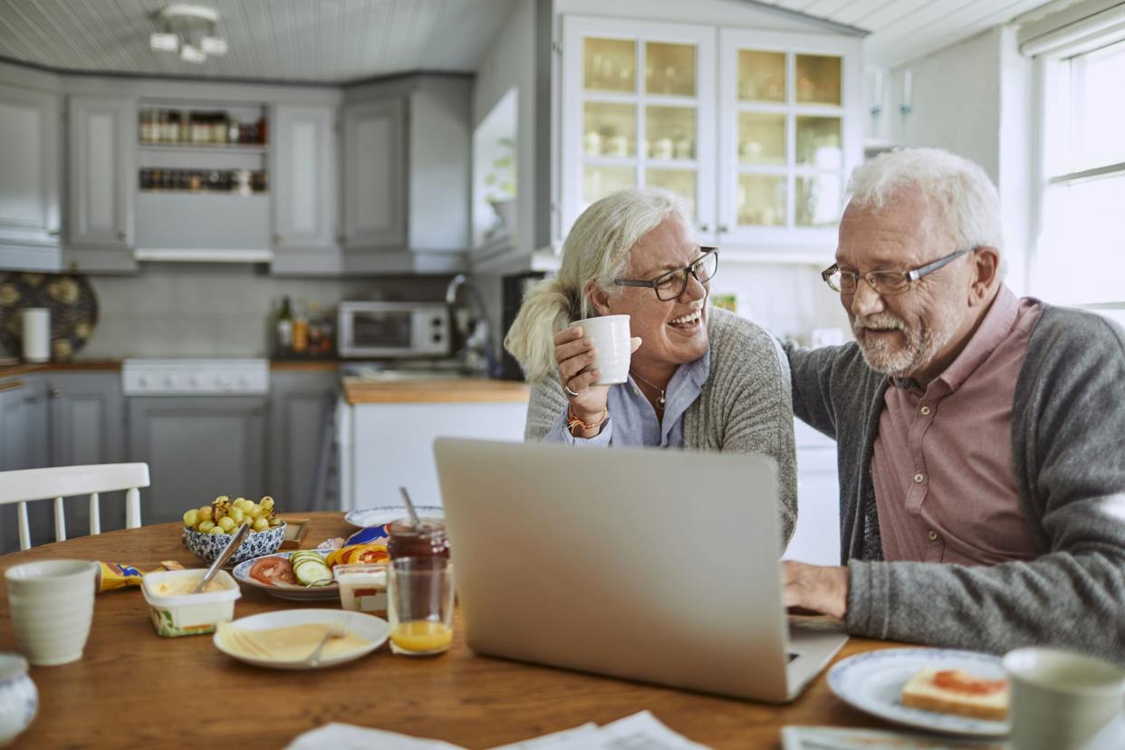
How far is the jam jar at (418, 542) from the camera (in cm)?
105.2
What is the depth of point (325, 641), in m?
1.036
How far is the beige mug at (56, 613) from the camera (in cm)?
96.7
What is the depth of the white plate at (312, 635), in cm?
106.3
